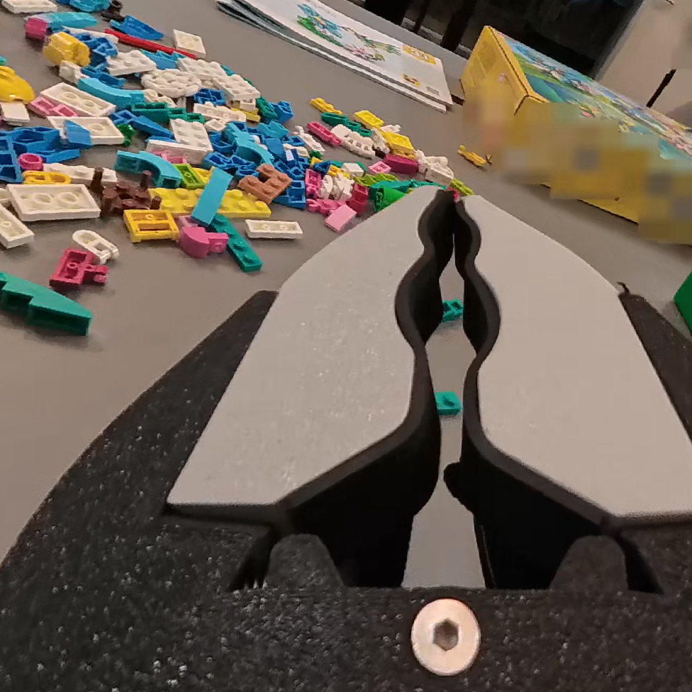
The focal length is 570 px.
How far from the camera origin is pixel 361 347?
0.086 meters

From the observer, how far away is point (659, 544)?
6.0 cm

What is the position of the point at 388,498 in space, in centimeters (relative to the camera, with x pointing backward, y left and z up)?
(-7.4, -0.6, -1.8)

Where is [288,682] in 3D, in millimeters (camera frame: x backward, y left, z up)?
(-54, 4, -26)

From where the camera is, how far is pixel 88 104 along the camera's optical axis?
0.881 ft

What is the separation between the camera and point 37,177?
0.225 metres

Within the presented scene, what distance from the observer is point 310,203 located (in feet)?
0.919

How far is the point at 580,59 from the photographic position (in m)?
3.605

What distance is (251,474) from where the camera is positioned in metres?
0.073

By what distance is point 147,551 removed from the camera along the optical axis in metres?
0.068

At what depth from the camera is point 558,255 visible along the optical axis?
0.097 m

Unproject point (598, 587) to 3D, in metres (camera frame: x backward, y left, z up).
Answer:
(-0.057, -0.025, -0.023)
